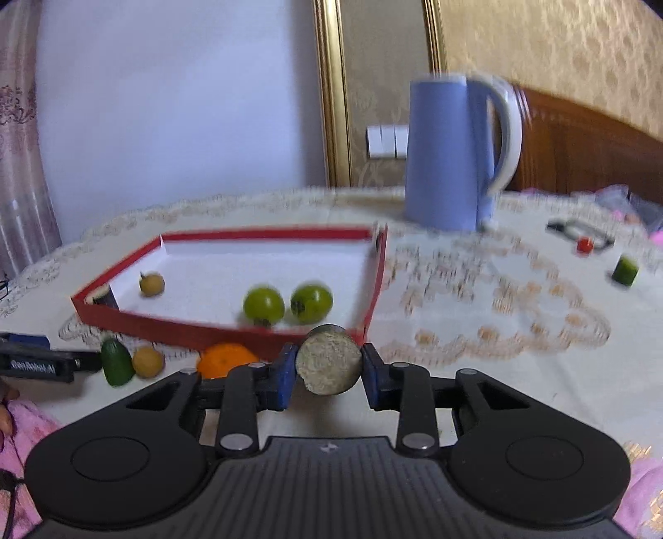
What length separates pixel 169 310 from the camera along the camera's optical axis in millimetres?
281

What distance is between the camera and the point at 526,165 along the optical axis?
832 mm

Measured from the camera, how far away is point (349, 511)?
0.128ft

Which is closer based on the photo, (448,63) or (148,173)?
(448,63)

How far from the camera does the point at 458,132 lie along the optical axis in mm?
359

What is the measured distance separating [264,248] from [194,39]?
37.15 inches

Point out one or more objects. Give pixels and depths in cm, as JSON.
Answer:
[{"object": "red box lid", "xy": [207, 330], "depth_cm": 20.7}, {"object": "round cut slice", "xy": [327, 360], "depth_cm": 12.3}, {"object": "blue kettle", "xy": [451, 154], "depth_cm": 37.4}, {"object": "brown longan", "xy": [151, 284], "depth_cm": 29.4}]

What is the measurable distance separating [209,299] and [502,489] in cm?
29.9

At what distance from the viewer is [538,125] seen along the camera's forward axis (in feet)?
2.65

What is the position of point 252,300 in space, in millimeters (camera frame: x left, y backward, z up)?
(61, -241, -18)

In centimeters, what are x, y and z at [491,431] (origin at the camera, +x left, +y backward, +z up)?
(-3.5, -5.5, -3.3)

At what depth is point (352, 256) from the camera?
35.3 cm

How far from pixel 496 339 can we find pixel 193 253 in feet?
1.23

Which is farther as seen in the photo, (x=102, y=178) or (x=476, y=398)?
(x=102, y=178)

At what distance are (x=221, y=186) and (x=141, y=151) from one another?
35.3cm

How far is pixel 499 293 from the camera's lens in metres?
0.27

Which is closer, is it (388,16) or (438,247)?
(438,247)

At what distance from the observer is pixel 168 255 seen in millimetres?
405
